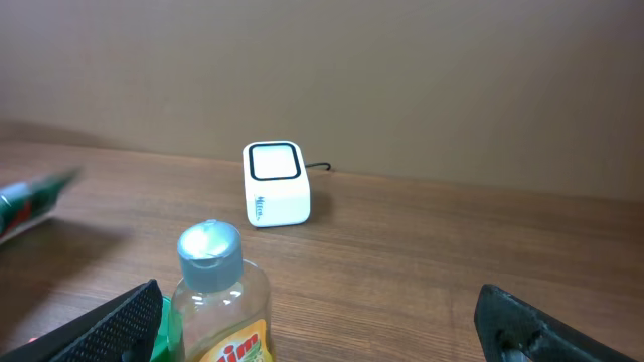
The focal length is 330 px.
[request] Please work out how wide the white barcode scanner near (276, 180) is.
Options: 9 centimeters | 13 centimeters | 18 centimeters | 26 centimeters
[reply] 9 centimeters
[request] How far into the scene is the white barcode scanner near (276, 180), counting from the camera?
Options: 98 centimeters | 22 centimeters | 209 centimeters | 46 centimeters
[reply] 46 centimeters
